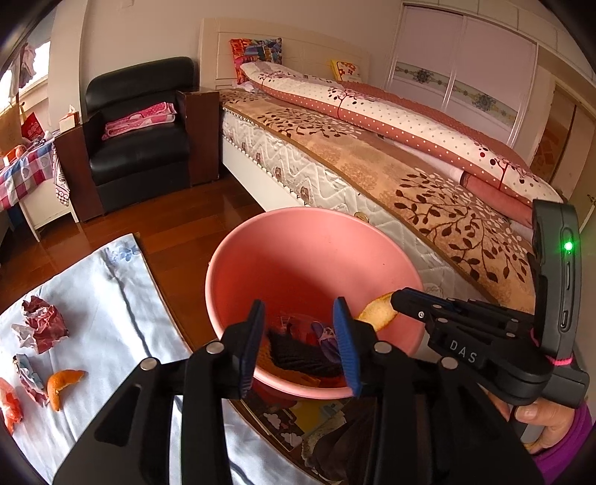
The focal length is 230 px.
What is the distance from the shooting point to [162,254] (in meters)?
0.846

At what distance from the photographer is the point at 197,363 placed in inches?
2.63

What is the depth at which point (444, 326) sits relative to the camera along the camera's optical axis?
0.331 feet

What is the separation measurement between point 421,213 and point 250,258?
1.119 ft

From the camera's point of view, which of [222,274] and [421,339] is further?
[222,274]

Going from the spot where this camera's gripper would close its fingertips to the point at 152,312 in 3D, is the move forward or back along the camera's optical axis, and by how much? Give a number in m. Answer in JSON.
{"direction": "forward", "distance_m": 0.055}

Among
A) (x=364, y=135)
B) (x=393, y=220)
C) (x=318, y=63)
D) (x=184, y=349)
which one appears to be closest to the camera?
(x=184, y=349)

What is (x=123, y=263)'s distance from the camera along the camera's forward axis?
0.705ft

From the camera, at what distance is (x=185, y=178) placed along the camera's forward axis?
1.130 meters

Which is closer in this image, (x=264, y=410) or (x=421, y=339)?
(x=421, y=339)

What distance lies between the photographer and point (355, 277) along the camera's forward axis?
328 millimetres

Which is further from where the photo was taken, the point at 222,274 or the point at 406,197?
the point at 406,197

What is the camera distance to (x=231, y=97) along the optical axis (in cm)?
105.0

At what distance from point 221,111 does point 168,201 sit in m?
0.571

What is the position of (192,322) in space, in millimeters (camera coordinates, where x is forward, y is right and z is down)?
(678, -355, 255)

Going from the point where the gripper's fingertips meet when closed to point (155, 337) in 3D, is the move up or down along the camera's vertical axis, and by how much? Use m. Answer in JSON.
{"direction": "down", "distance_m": 0.049}

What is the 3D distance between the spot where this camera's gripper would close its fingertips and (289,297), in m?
0.261

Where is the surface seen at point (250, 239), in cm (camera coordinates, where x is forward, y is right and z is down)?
(26.6, -5.7, -0.8)

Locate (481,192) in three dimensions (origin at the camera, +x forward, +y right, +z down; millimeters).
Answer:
(471, 504, -148)

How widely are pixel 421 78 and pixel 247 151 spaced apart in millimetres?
2526

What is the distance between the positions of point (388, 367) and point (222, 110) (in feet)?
4.284

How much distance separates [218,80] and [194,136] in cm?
69.8

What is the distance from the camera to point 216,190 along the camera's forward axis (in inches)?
47.82

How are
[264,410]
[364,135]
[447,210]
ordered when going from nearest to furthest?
[264,410] < [447,210] < [364,135]

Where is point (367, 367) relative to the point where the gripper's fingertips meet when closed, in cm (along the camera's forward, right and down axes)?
(-5.9, 2.5, 0.9)

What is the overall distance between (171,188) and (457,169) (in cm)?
130.8

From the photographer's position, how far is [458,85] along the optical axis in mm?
1593
